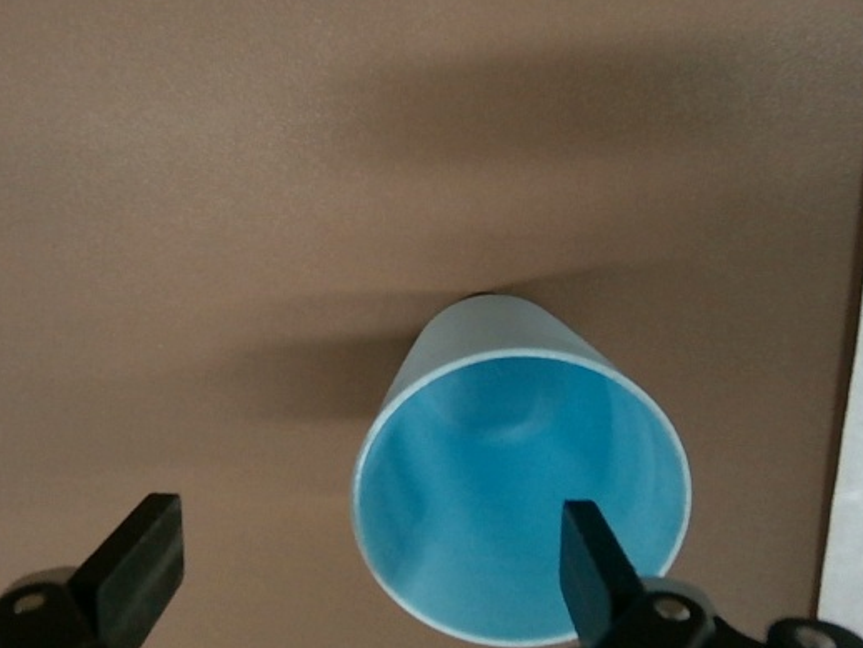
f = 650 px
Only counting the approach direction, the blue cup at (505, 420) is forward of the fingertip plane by 65 millimetres.
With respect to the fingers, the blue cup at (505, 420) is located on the right.
